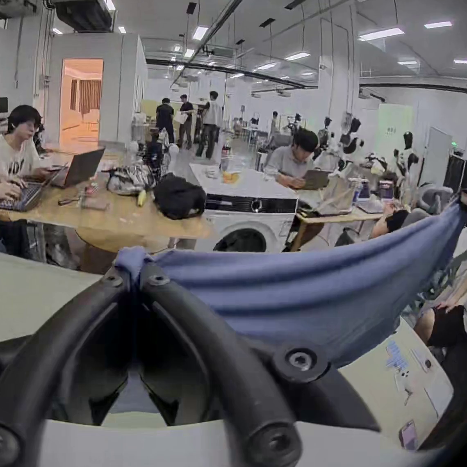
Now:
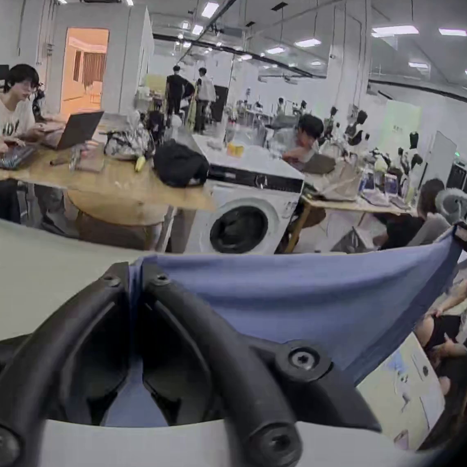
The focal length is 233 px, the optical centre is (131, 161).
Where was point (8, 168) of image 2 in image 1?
[20, 210]
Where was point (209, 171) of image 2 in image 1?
[206, 201]
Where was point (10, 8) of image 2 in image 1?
[6, 41]
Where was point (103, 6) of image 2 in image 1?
[96, 35]
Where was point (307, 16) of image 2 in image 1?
[294, 29]
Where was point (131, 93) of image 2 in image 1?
[128, 120]
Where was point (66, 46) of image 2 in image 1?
[62, 76]
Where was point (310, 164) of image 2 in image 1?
[305, 179]
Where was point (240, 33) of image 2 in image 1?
[231, 52]
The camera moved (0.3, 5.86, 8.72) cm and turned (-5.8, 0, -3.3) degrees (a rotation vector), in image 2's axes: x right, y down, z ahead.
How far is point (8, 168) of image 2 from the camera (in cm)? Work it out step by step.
Match in image 1: (20, 210)
Lens distortion: too large to triangulate
Depth by eye ≈ 88.4 cm
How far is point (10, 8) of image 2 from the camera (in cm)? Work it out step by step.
Match in image 1: (6, 41)
Lens distortion: too large to triangulate
Depth by eye ≈ 434.5 cm
